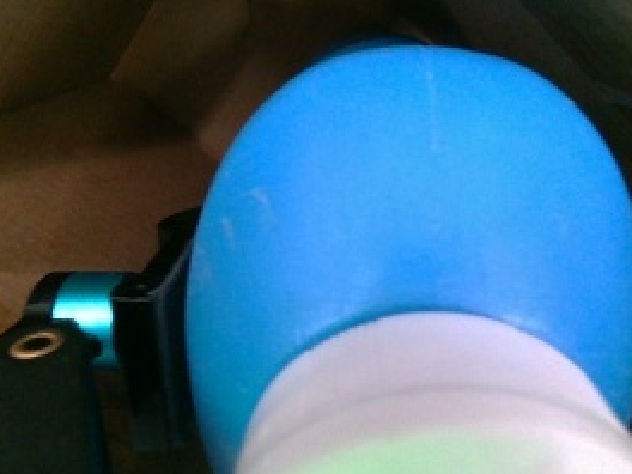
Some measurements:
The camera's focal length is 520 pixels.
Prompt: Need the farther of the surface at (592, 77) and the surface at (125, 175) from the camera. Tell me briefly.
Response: It's the surface at (125, 175).

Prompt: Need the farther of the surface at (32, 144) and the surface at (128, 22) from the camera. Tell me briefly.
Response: It's the surface at (128, 22).

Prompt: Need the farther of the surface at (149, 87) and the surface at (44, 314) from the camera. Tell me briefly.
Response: It's the surface at (149, 87).

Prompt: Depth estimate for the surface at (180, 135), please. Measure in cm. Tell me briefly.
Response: Somewhere near 21 centimeters.

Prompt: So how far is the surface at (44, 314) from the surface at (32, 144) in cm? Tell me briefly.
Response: Around 7 centimeters, point to point.

